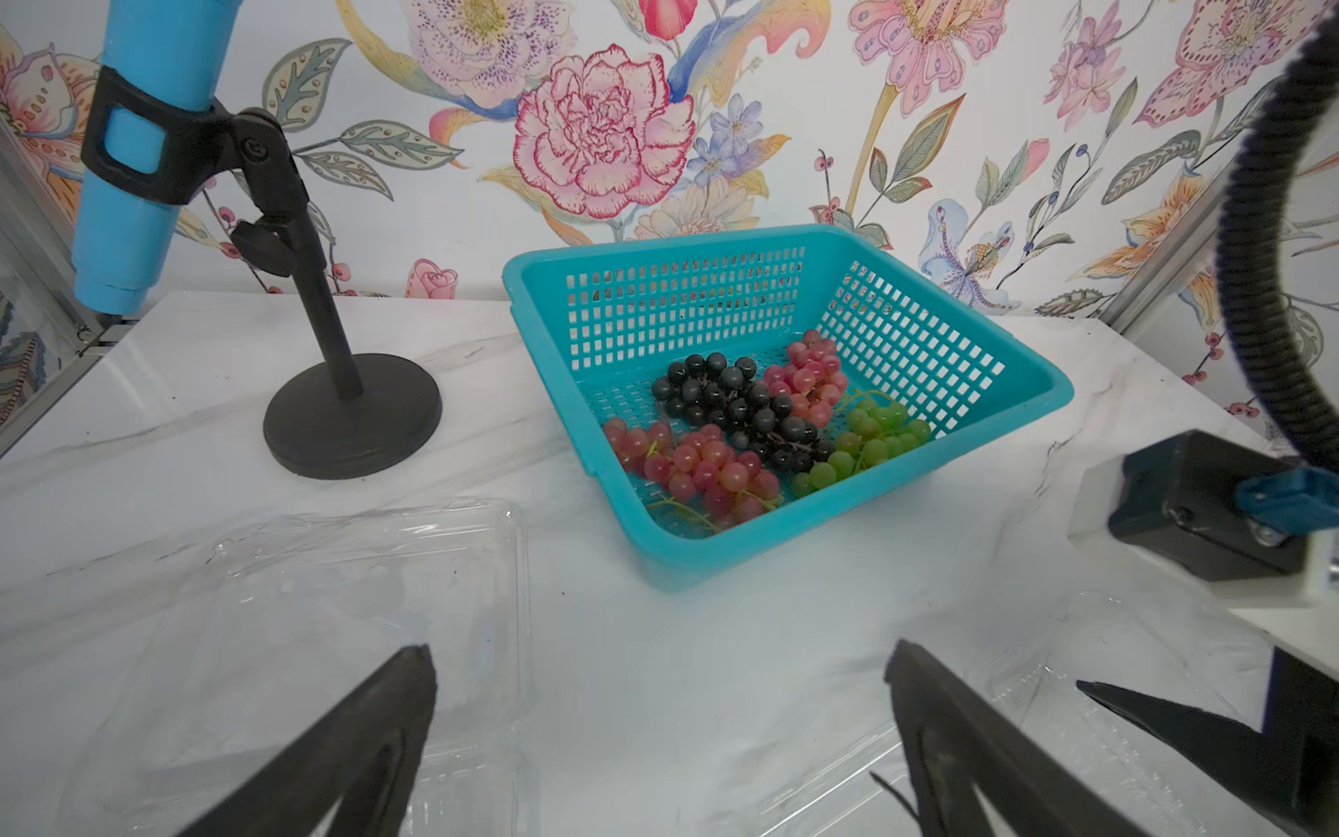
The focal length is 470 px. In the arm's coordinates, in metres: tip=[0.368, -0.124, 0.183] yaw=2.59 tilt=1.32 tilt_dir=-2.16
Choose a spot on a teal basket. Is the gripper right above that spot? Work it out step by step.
Teal basket: at (616, 309)
Spot straight below the gripper: below the image
Error right in the image ≈ -0.024 m
Error up in the image ≈ 0.302 m
Image right, in the arm's axes = (cos(yaw), sin(yaw)) = (cos(2.59), sin(2.59)) = (-0.852, 0.524)
Image up, in the arm's axes = (-sin(yaw), cos(yaw)) = (-0.524, -0.852)
Move = error right × image right + error up × image up = -0.024 × (-0.852, 0.524) + 0.302 × (-0.524, -0.852) = (-0.138, -0.270) m
Target = tip + move = (0.368, -0.124) + (-0.138, -0.270) = (0.230, -0.394) m
Distance to move = √((-0.138)² + (-0.270)²) = 0.303 m
Lined up (within 0.02 m)? 0.303 ≥ 0.02, so no
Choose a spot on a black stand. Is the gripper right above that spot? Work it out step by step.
Black stand: at (356, 413)
Spot straight below the gripper: below the image
Error right in the image ≈ -0.194 m
Error up in the image ≈ 0.205 m
Image right, in the arm's axes = (cos(yaw), sin(yaw)) = (cos(2.59), sin(2.59)) = (-0.852, 0.524)
Image up, in the arm's axes = (-sin(yaw), cos(yaw)) = (-0.524, -0.852)
Move = error right × image right + error up × image up = -0.194 × (-0.852, 0.524) + 0.205 × (-0.524, -0.852) = (0.058, -0.276) m
Target = tip + move = (0.368, -0.124) + (0.058, -0.276) = (0.426, -0.400) m
Distance to move = √(0.058² + (-0.276)²) = 0.282 m
Lined up (within 0.02 m)? 0.282 ≥ 0.02, so no
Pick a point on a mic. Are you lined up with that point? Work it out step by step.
Mic: at (164, 47)
Spot straight below the gripper: below the image
Error right in the image ≈ -0.215 m
Error up in the image ≈ 0.198 m
Image right, in the arm's axes = (cos(yaw), sin(yaw)) = (cos(2.59), sin(2.59)) = (-0.852, 0.524)
Image up, in the arm's axes = (-sin(yaw), cos(yaw)) = (-0.524, -0.852)
Move = error right × image right + error up × image up = -0.215 × (-0.852, 0.524) + 0.198 × (-0.524, -0.852) = (0.079, -0.281) m
Target = tip + move = (0.368, -0.124) + (0.079, -0.281) = (0.447, -0.405) m
Distance to move = √(0.079² + (-0.281)²) = 0.292 m
Lined up (within 0.02 m)? 0.292 ≥ 0.02, so no
